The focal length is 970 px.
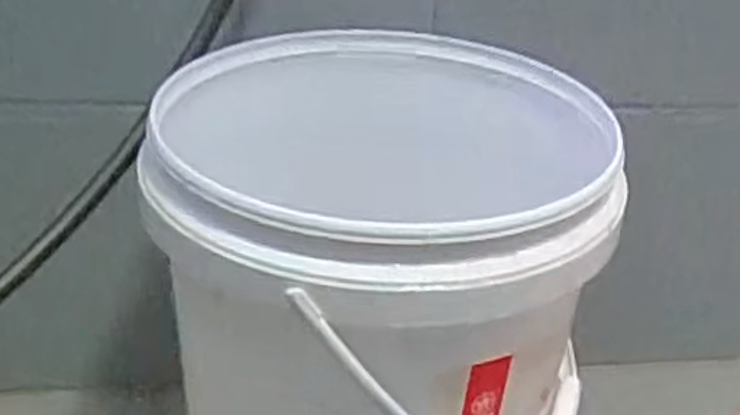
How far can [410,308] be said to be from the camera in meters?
0.51

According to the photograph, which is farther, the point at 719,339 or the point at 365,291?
the point at 719,339

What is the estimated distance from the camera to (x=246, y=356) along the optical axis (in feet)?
2.06

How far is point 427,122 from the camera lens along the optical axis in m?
0.73

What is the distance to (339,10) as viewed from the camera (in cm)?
79.8

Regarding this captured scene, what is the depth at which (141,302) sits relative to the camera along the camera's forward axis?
79.0 centimetres

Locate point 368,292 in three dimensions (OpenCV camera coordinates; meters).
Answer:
(-0.001, 0.045, 0.503)

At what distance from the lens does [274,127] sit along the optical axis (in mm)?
688

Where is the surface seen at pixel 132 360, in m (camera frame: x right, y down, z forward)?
(-0.197, 0.128, 0.799)

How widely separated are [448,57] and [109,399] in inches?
15.64

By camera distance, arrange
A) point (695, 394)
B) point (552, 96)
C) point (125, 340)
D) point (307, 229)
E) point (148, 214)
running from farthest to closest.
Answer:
point (695, 394) > point (125, 340) > point (552, 96) > point (148, 214) > point (307, 229)

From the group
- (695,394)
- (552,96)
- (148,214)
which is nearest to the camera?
(148,214)

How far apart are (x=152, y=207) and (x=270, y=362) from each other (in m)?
0.13

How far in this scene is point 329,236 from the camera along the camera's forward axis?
49.8 centimetres

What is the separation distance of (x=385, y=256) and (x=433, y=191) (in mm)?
241

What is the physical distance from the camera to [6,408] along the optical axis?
798 mm

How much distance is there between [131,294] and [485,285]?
0.38 m

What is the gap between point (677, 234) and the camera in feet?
3.09

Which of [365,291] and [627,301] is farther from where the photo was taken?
[627,301]

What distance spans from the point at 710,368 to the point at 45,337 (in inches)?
25.29

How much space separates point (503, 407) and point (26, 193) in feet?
1.32

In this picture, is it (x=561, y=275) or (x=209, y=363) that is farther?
(x=209, y=363)

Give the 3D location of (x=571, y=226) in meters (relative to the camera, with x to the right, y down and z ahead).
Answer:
(0.111, 0.011, 0.536)
